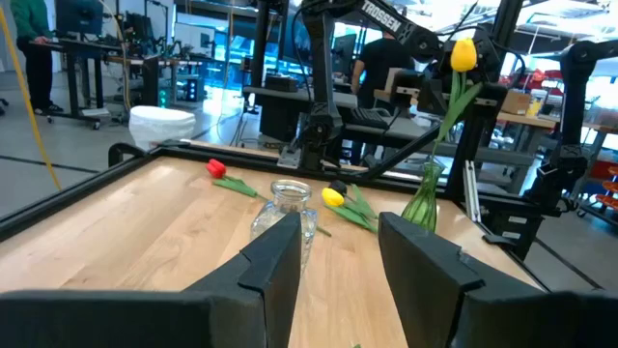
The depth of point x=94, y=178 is 21.6 in.
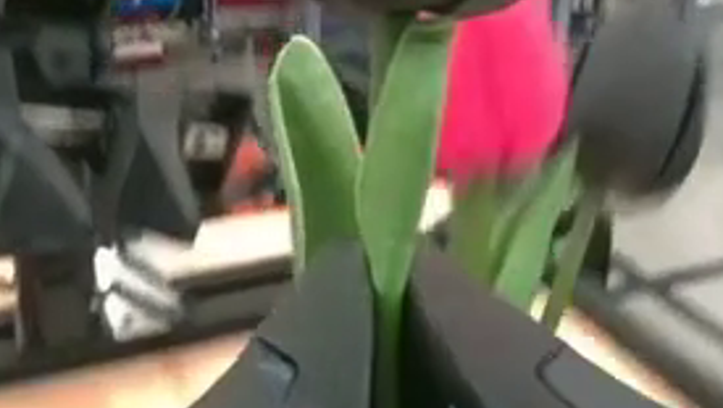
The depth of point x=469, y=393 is 2.8 in.
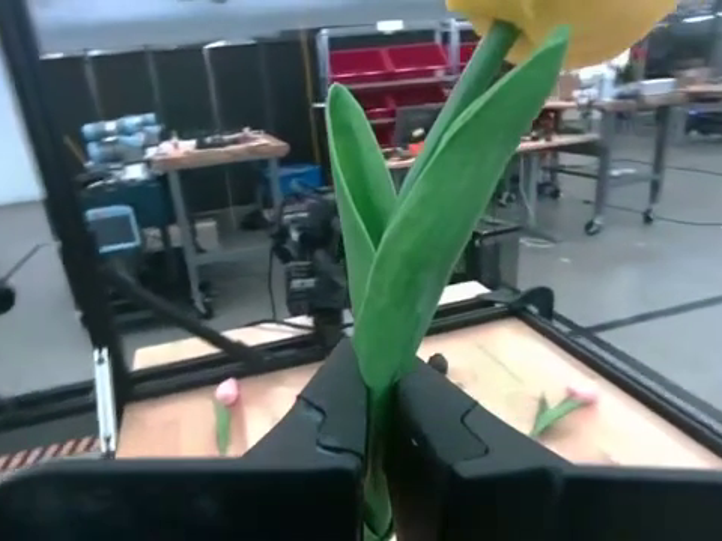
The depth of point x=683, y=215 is 159.2 in.
